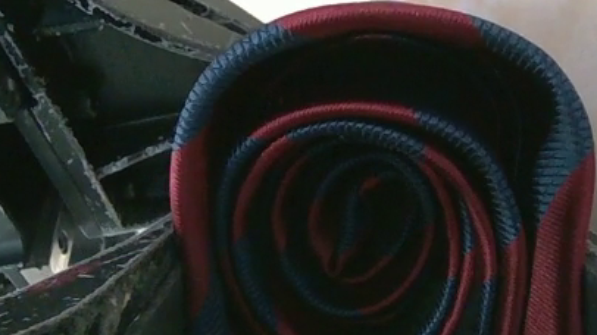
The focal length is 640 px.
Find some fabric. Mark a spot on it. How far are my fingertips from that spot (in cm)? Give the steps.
Where the fingertips would meet: pixel (373, 203), depth ≈ 14.9 cm
Fabric: pixel (387, 166), depth ≈ 11.7 cm
Forward = object depth − fingertip depth = 11.7 − 14.9 = -3.2 cm
Right of the fingertips ≈ 0.3 cm
Down from the fingertips ≈ -1.1 cm
Straight-line distance = √(forward² + right² + down²) = √((-3.2)² + 0.3² + (-1.1)²) = 3.4 cm
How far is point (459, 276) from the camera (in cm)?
11.2
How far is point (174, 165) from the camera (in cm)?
10.9
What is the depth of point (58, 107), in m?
0.141
